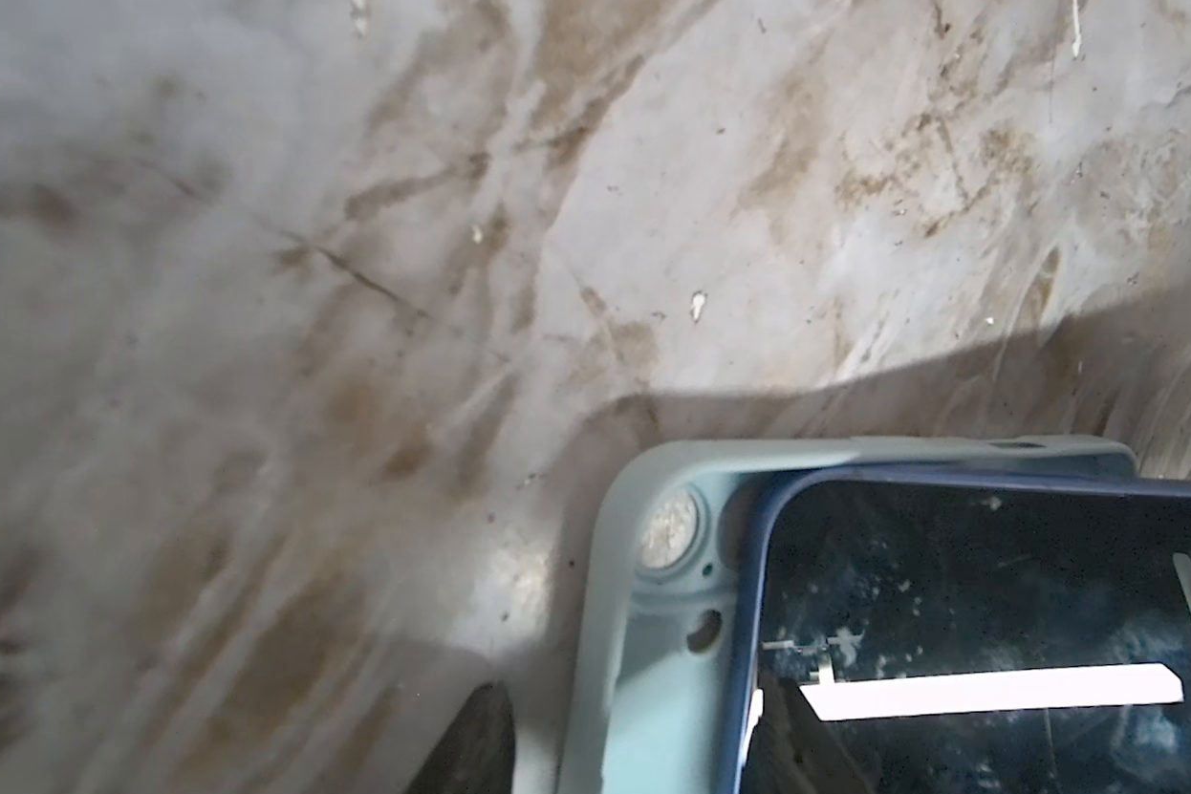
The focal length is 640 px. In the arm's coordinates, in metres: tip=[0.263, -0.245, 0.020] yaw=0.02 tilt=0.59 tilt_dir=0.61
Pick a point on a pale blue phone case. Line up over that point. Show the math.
Pale blue phone case: pixel (627, 745)
Going straight down, the gripper lands at: (612, 703)
Gap right in the image ≈ 0.003 m
Gap up in the image ≈ -0.008 m
Image right, in the arm's axes = (cos(yaw), sin(yaw)) = (cos(0.02), sin(0.02)) = (1.000, 0.020)
Image up, in the arm's axes = (-sin(yaw), cos(yaw)) = (-0.020, 1.000)
Move = gap right * image right + gap up * image up = 0.003 * (1.000, 0.020) + (-0.008) * (-0.020, 1.000) = (0.003, -0.008) m
New position = tip + move = (0.263, -0.245) + (0.003, -0.008) = (0.266, -0.253) m
Distance to move = sqrt(0.003^2 + (-0.008)^2) = 0.009 m
Lined up already (within 0.02 m)? 0.009 < 0.02, so yes
